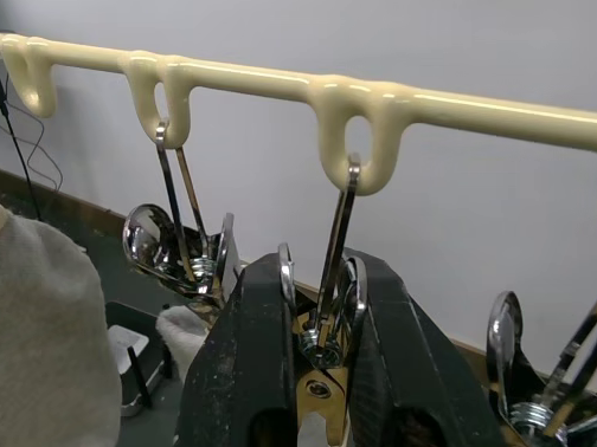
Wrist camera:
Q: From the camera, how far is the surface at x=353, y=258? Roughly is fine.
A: Close to 4 inches.
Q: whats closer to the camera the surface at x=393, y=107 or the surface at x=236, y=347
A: The closer one is the surface at x=236, y=347.
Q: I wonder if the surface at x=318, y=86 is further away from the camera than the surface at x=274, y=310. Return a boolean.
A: true
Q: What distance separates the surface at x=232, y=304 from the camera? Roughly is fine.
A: Somewhere near 3 inches.
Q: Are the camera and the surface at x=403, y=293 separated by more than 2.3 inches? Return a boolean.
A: true
